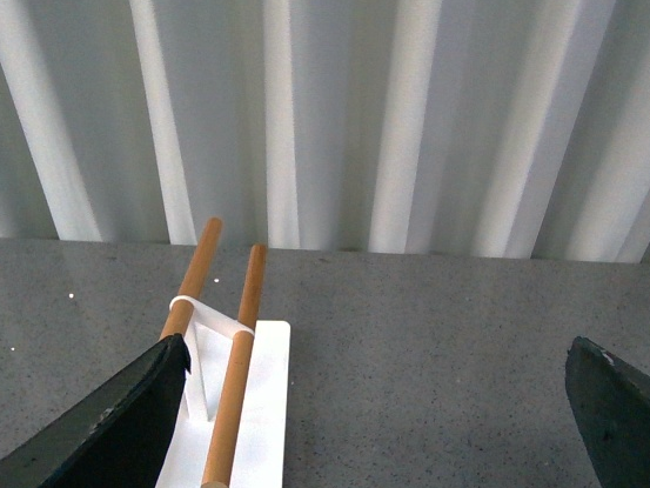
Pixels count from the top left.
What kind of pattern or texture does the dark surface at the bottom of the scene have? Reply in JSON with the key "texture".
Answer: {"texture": "speckled"}
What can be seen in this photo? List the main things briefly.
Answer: Two brown rods, a white stand, a dark grey surface, a pale curtain, black gripper fingers
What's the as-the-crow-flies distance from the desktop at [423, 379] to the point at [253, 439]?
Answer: 177 millimeters
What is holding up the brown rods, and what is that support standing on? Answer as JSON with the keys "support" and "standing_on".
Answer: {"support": "white stand", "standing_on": "dark grey surface"}
